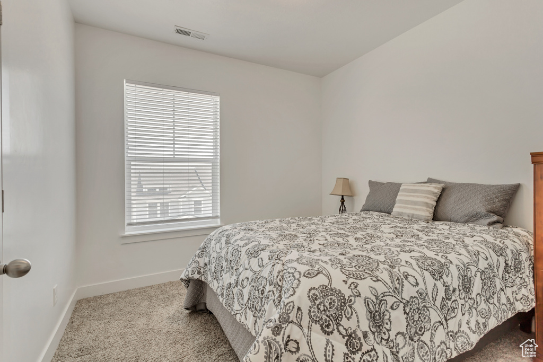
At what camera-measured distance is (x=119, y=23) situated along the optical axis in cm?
267

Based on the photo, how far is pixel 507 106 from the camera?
2129mm

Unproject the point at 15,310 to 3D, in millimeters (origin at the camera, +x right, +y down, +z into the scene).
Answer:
(-1107, 558, 1167)

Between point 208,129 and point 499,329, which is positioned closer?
point 499,329

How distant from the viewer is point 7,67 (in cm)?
109

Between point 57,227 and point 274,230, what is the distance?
1.57m

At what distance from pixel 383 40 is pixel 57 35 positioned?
3054 millimetres

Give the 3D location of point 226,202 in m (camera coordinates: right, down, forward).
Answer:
(-0.57, 0.27, 3.42)

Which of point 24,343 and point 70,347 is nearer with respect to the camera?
point 24,343

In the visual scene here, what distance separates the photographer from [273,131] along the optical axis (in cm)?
375

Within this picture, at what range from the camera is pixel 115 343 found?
1.86m

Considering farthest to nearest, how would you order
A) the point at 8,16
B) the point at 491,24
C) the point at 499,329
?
the point at 491,24, the point at 499,329, the point at 8,16

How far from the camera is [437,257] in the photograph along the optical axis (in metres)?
1.35

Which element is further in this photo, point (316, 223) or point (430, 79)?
point (430, 79)

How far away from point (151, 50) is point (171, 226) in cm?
199

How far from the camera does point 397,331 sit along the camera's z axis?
1073mm

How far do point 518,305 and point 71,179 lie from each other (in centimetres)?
347

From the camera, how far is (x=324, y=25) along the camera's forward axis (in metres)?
2.74

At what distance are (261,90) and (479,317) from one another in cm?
321

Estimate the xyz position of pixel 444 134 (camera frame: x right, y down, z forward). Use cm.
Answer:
(163, -44, 255)

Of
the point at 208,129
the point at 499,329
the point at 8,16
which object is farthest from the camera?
the point at 208,129

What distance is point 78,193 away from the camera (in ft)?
8.77

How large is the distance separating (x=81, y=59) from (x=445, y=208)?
12.0 feet
